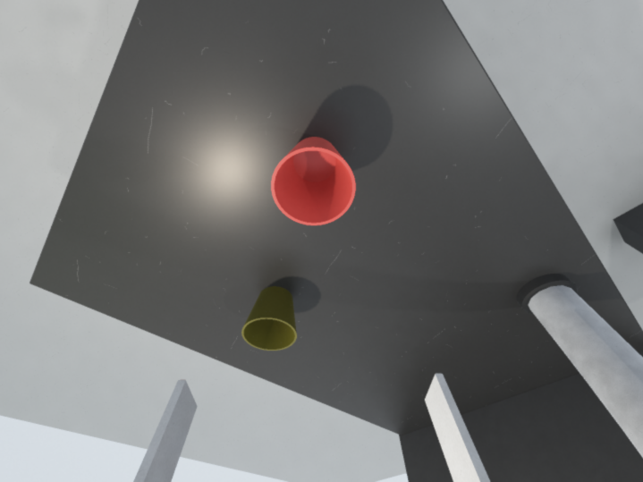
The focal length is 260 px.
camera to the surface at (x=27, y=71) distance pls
39.6 in.
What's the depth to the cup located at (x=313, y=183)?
13.9 in.
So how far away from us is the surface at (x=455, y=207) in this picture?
15.1 in.
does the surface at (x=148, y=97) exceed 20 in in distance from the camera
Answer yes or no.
No.
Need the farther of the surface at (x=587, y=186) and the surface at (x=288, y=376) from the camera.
The surface at (x=587, y=186).
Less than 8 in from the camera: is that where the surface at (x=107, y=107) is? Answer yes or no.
No.
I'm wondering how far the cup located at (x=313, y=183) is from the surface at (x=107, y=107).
9.9 in.
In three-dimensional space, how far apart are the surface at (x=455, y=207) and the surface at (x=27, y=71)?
61.8 in.
